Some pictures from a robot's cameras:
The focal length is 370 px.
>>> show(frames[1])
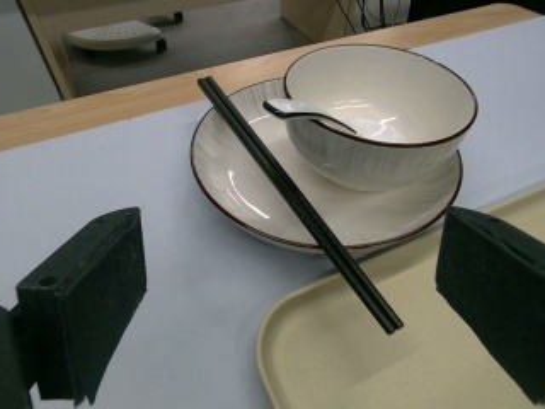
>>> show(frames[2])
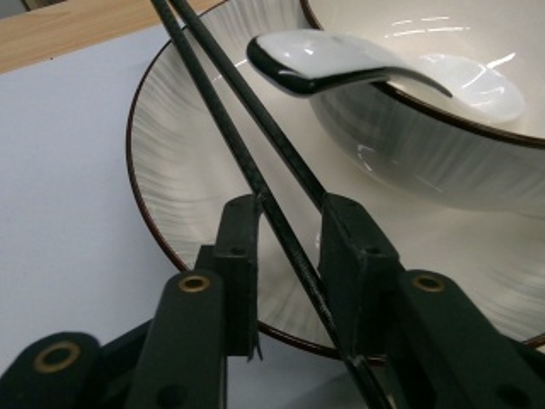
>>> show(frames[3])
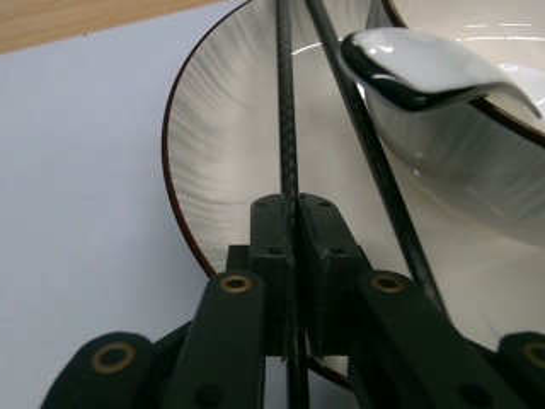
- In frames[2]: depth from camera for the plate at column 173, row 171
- The depth of the plate at column 173, row 171 is 14.1 centimeters.
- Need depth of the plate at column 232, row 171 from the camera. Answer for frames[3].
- The camera is separated from the plate at column 232, row 171 by 13.8 centimeters.
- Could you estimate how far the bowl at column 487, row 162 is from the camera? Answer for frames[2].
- Relative to the camera, the bowl at column 487, row 162 sits at a depth of 8.5 centimeters.
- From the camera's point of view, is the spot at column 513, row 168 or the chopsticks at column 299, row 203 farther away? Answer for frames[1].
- Comparing the chopsticks at column 299, row 203 with the spot at column 513, row 168, the object at greater depth is the spot at column 513, row 168.
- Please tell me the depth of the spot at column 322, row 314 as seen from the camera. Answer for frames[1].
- The picture puts the spot at column 322, row 314 at a depth of 20.1 centimeters.
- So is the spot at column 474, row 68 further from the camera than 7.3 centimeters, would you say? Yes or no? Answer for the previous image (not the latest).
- yes
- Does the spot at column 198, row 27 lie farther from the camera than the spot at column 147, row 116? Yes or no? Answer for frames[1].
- yes
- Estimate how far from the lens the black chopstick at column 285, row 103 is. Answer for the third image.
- The range from the camera to the black chopstick at column 285, row 103 is 12.2 centimeters.
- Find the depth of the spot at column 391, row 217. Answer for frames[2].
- The distance between the lens and the spot at column 391, row 217 is 14.2 centimeters.
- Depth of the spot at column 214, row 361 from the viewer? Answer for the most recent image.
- The z-distance from the camera to the spot at column 214, row 361 is 5.2 centimeters.
